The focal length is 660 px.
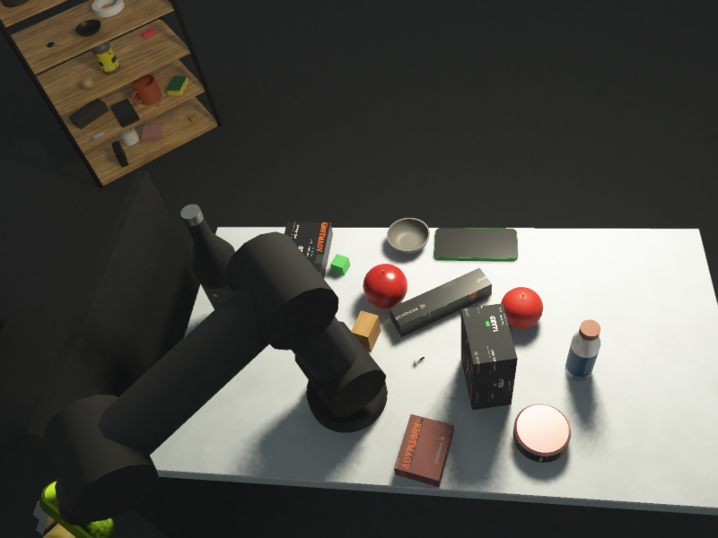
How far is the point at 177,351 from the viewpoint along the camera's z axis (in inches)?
31.45

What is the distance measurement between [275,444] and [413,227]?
49.9 centimetres

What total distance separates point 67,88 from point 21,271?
69.0 cm

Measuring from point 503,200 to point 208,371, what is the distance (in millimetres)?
1727

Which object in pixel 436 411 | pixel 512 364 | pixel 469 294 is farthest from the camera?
pixel 469 294

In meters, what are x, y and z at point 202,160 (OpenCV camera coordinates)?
(-0.625, -0.435, 2.652)

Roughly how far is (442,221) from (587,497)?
142.1 centimetres

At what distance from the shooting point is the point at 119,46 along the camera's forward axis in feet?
8.406

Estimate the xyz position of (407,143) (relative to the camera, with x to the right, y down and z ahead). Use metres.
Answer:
(0.185, -0.487, 2.565)

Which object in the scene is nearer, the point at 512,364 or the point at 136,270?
the point at 512,364

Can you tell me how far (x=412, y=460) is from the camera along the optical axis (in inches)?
40.09

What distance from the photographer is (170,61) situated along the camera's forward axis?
96.83 inches

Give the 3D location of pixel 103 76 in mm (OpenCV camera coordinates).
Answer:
(-943, -711, 2453)

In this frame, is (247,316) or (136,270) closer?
(247,316)

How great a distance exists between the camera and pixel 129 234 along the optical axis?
1.236 meters

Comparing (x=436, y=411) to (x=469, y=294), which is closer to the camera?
(x=436, y=411)

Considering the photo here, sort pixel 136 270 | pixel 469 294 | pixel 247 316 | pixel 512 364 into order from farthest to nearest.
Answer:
pixel 136 270
pixel 469 294
pixel 512 364
pixel 247 316

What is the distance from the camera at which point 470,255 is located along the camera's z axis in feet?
4.140

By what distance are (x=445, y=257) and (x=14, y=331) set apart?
1.671m

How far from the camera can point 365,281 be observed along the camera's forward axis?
1.191 metres

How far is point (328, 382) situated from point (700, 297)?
0.673 metres

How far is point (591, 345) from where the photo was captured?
3.311ft

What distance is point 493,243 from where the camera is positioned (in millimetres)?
1273
